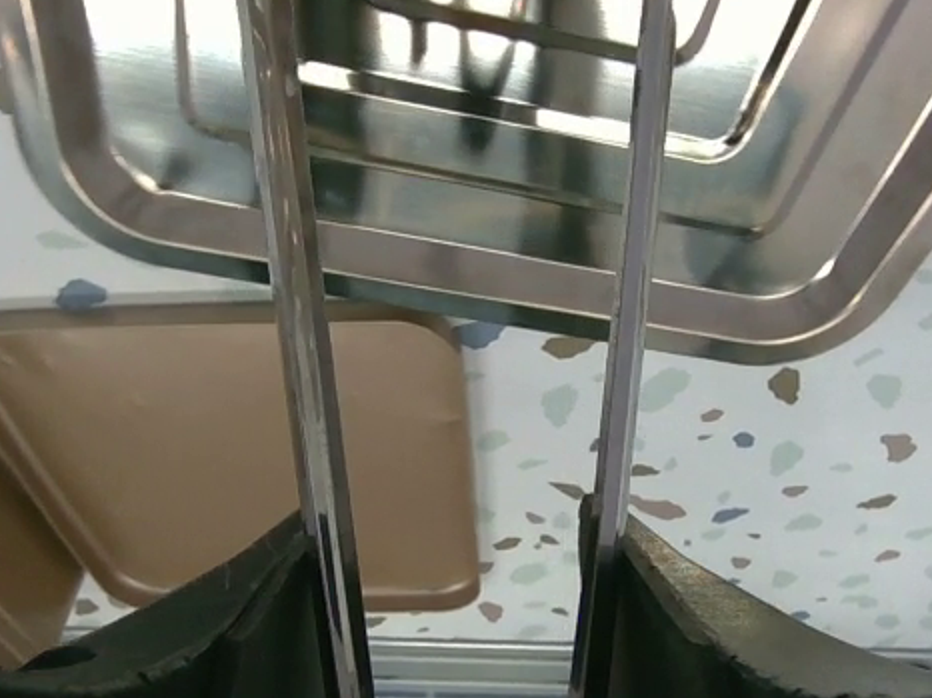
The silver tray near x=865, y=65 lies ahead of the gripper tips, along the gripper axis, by 11.7 cm.
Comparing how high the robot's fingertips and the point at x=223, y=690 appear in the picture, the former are higher.
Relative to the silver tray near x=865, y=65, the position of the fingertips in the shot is lower.
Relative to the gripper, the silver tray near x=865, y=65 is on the right.
